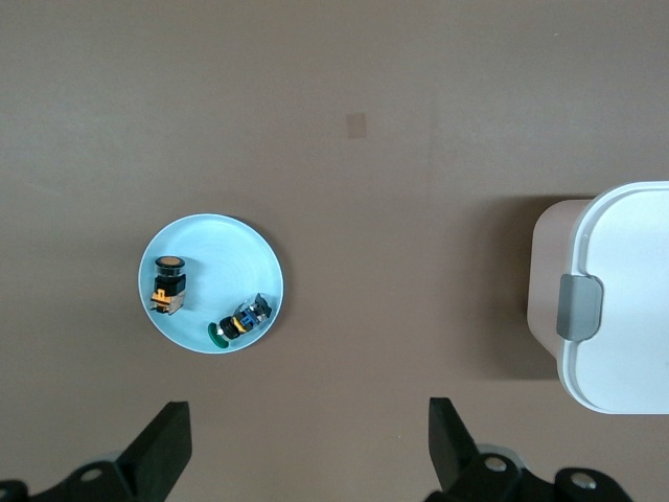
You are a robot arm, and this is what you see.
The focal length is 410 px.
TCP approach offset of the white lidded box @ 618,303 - 220 millimetres.
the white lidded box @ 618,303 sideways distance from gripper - 277 millimetres right.
